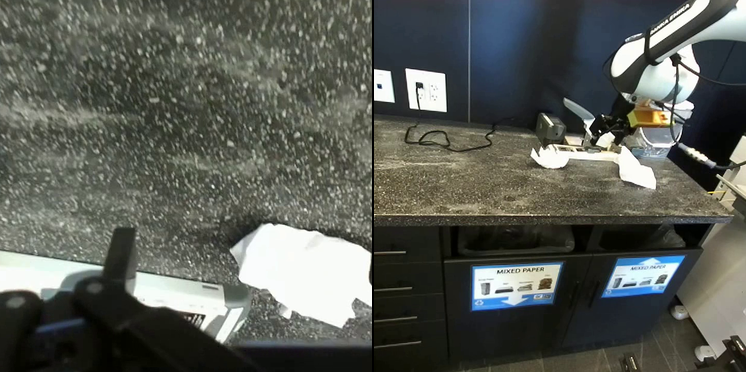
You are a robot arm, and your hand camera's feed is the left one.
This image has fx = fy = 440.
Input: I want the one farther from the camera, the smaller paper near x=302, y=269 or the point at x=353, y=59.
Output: smaller paper near x=302, y=269
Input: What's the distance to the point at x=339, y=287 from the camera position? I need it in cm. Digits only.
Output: 34.9
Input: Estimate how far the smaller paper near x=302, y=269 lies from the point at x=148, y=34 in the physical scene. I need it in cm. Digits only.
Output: 21.0
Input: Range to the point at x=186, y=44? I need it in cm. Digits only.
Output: 26.8
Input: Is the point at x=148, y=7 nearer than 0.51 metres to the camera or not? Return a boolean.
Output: true
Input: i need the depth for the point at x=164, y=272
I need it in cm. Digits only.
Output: 39.4
